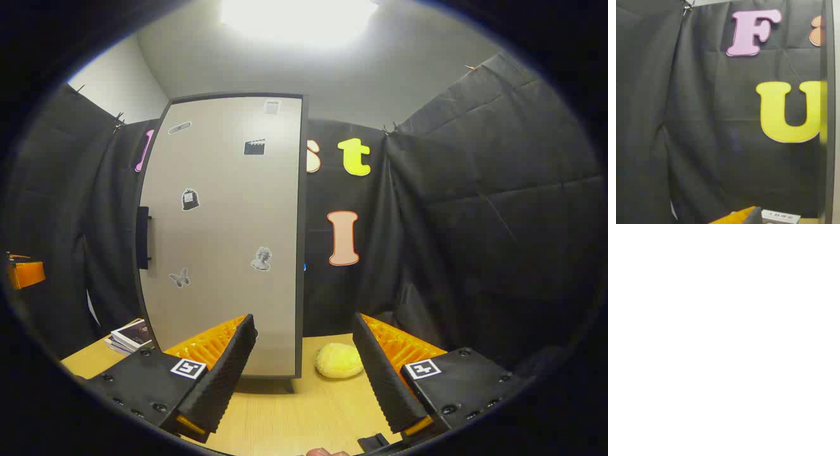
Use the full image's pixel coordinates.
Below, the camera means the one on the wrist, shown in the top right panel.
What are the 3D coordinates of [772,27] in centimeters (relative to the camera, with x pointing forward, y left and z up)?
(103.7, -21.7, 54.5)

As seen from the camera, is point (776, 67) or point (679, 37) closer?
point (776, 67)

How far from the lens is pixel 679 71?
1.117 meters

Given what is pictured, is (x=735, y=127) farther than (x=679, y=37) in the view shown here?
No

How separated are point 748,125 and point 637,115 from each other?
0.566 meters

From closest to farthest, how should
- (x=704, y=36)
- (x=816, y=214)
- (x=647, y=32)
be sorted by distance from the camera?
(x=816, y=214) < (x=647, y=32) < (x=704, y=36)

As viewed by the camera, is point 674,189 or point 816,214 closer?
point 816,214

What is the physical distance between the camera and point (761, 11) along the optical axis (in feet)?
3.509

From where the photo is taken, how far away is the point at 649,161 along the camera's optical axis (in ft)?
3.118

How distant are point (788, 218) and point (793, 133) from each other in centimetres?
43.6

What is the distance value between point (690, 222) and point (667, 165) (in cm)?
40.9

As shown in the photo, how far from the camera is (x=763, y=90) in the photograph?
0.975 meters

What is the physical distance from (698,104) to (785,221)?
0.749 metres

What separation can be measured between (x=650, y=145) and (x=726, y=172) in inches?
16.72

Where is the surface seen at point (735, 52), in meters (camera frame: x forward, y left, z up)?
(1.074, -0.024, 0.369)

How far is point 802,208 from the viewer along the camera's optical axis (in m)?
0.847

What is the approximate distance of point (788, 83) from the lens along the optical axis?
3.092ft

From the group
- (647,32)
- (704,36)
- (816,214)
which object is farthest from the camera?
(704,36)

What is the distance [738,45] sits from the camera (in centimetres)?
107.6

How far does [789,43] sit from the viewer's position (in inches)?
38.76

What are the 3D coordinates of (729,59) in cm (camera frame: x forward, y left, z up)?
(107.2, 0.4, 32.2)

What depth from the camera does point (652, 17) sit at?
3.312 feet

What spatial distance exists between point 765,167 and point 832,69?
0.690 m
